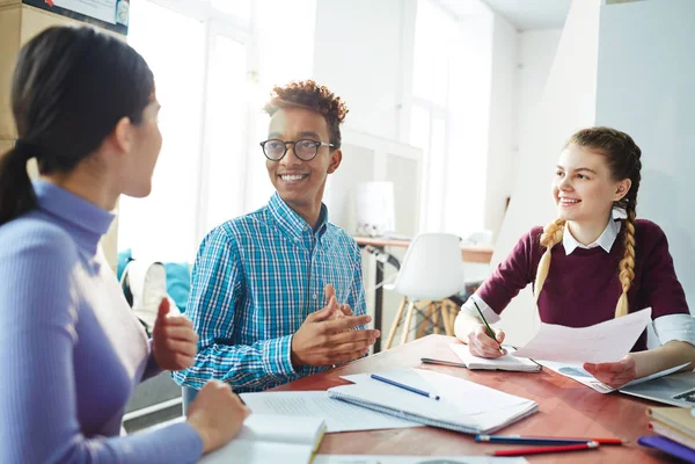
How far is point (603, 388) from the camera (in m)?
1.231
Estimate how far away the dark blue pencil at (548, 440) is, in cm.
83.2
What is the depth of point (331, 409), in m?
0.915
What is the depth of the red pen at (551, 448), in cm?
79.7
